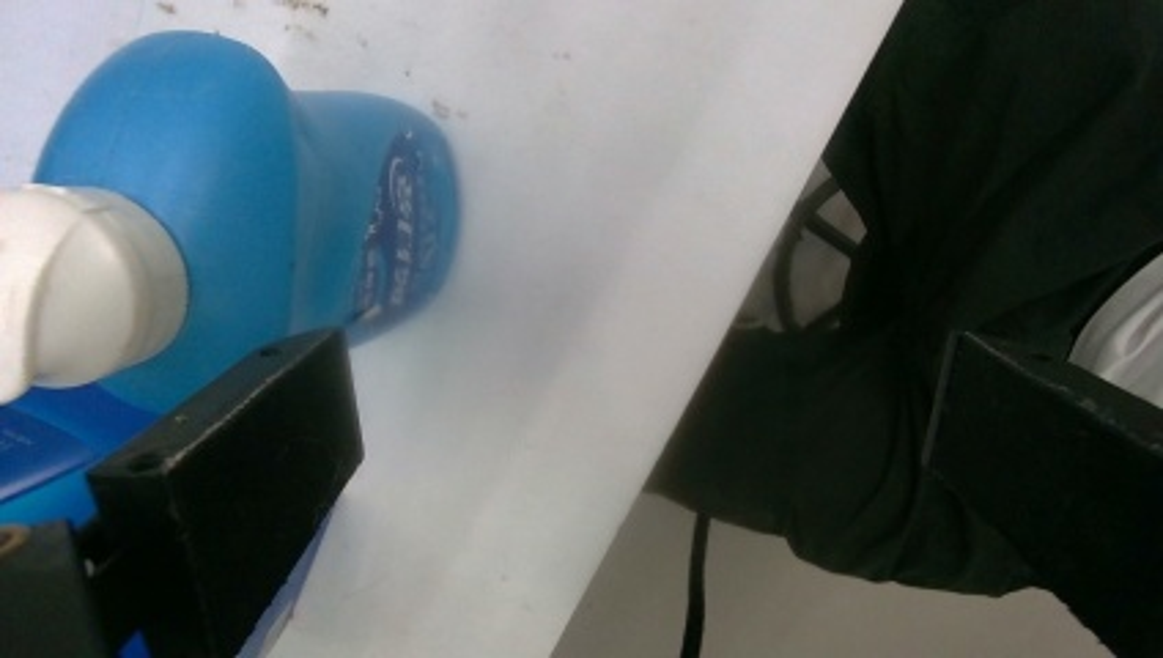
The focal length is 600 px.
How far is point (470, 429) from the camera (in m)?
0.30
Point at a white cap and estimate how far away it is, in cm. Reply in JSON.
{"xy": [75, 289], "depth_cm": 9.2}
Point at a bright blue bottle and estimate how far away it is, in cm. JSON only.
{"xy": [261, 176], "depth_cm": 12.1}
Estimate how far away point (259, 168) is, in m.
0.12
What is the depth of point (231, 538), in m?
0.07
